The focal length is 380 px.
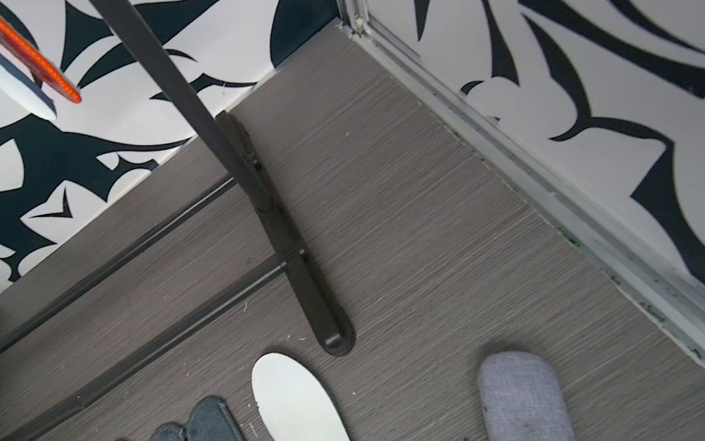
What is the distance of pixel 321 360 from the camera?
413 millimetres

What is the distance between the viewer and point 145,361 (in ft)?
1.430

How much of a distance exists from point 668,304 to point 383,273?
250 mm

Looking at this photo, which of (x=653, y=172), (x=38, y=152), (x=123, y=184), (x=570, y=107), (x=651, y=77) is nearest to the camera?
(x=651, y=77)

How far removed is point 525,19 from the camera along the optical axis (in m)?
0.405

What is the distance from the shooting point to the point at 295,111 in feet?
1.879

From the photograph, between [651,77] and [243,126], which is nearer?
[651,77]

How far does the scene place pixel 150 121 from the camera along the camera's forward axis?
0.577 metres

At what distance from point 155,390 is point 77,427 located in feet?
0.439

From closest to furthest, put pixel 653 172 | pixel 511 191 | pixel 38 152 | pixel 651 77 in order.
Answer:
pixel 651 77, pixel 653 172, pixel 511 191, pixel 38 152

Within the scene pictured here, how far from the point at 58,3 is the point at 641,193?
0.664 meters

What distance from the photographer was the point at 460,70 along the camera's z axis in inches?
20.97

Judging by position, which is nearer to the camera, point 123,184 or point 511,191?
point 511,191

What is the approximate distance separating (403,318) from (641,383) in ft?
0.638

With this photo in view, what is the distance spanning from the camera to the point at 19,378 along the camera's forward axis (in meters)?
0.492

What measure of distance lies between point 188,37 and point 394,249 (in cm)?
41.5

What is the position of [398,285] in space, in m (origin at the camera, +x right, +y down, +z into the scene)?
(0.047, 0.069, 0.431)

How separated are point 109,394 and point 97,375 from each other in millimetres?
36

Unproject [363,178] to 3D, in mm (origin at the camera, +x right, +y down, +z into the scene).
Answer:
(9, -49, 498)

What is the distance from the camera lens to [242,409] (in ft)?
1.351

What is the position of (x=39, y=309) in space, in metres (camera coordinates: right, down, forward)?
(-0.526, 0.139, 0.538)

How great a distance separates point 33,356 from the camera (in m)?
0.502
